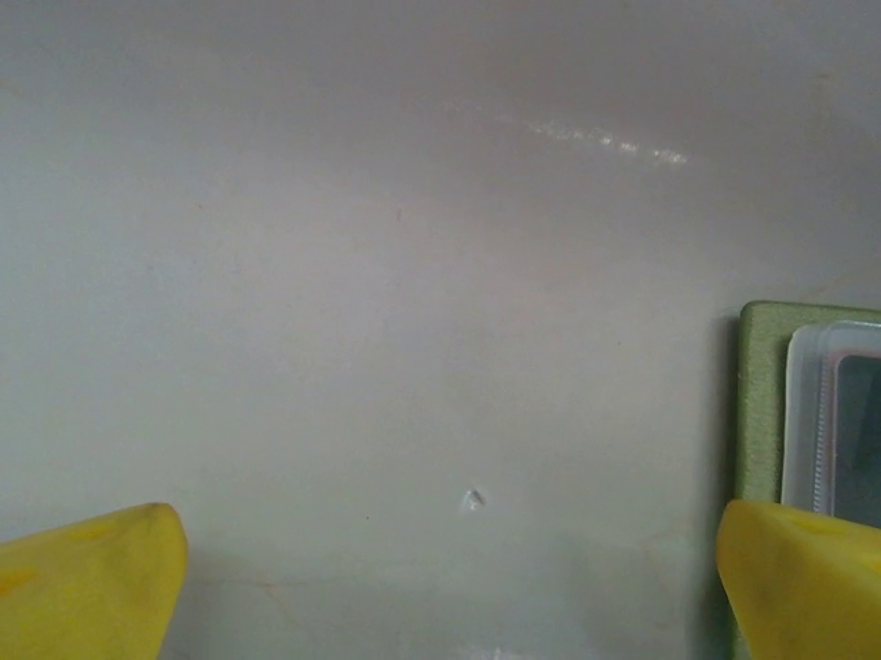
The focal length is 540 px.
| approach-axis distance from fingertips to the card holder near (759,400) (centimetres) | 3.2 |
| lateral and vertical fingertip move to the card holder near (759,400) (centimetres) | right by 6.9; up by 0.6 |
